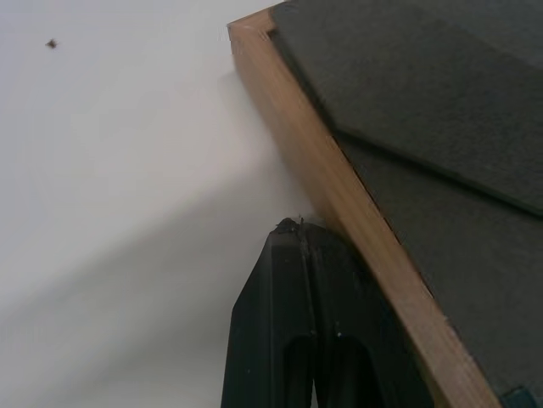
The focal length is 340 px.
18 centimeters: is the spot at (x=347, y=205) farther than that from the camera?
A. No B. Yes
A.
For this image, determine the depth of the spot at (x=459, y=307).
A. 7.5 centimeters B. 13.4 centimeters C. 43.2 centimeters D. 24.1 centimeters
A.
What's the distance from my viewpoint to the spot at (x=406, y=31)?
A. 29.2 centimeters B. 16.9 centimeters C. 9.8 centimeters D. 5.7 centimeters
C.
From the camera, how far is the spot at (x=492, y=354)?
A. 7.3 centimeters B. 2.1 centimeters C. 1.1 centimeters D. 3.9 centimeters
A.
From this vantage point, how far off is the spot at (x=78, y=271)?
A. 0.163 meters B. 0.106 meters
B.
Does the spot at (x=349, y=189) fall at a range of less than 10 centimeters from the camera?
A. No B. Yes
B.
